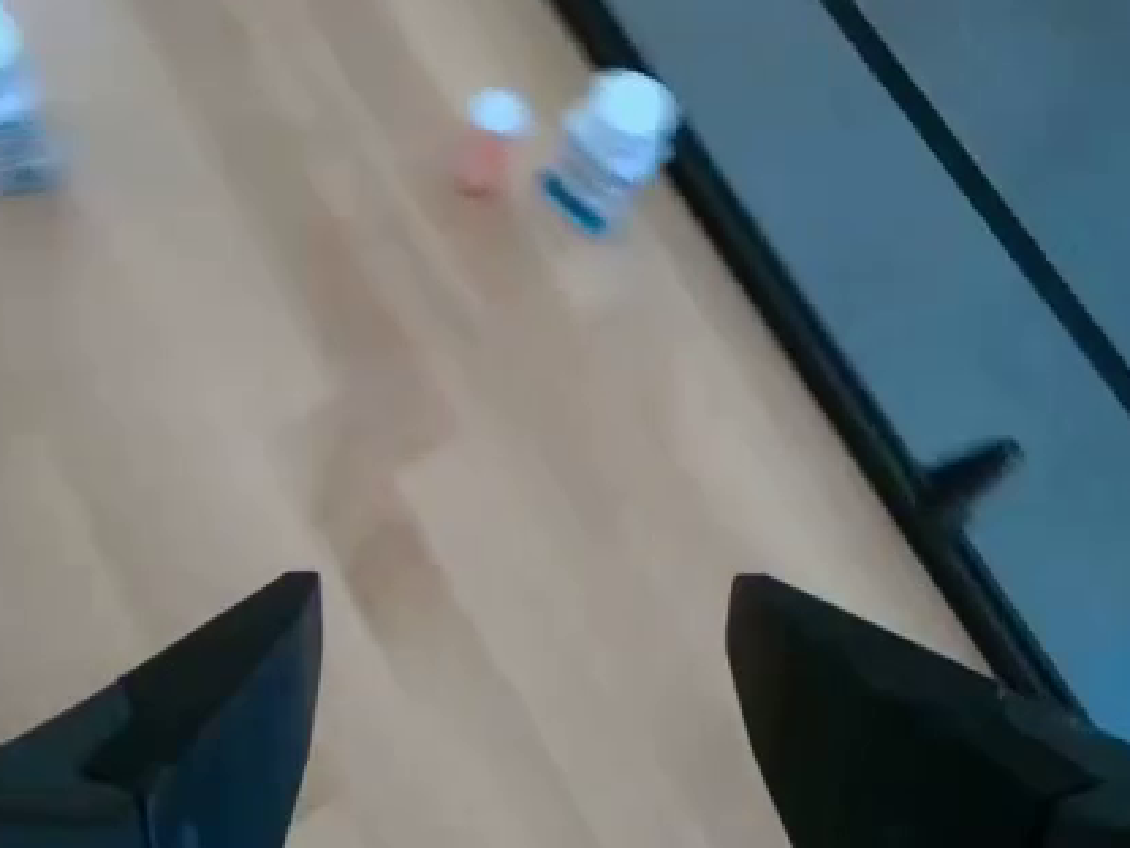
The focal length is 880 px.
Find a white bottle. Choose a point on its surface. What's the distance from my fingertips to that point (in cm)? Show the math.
Where the fingertips would meet: pixel (523, 639), depth ≈ 10.9 cm
White bottle: pixel (620, 123), depth ≈ 44.3 cm
Forward = object depth − fingertip depth = 44.3 − 10.9 = 33.4 cm
Right of the fingertips ≈ 8.2 cm
Down from the fingertips ≈ -20.4 cm
Straight-line distance = √(forward² + right² + down²) = √(33.4² + 8.2² + (-20.4)²) = 40.0 cm
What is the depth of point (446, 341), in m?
0.486
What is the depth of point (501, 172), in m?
0.477
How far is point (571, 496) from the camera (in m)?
0.474
